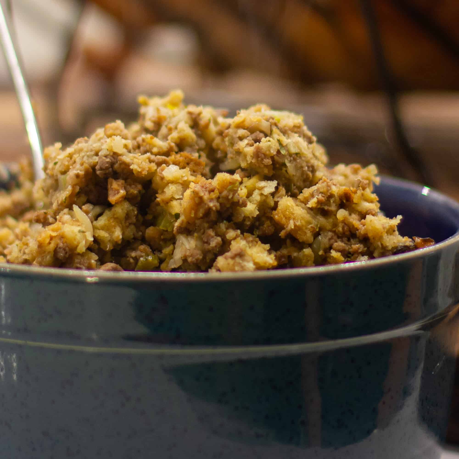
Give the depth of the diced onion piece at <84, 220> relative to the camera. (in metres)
about 0.333 m
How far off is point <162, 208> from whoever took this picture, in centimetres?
about 34.2 cm
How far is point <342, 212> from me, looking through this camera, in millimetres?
about 338 mm
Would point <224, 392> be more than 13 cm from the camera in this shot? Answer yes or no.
yes
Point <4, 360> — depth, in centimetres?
about 30.2 cm
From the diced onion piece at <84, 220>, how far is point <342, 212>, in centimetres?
about 9.8 cm
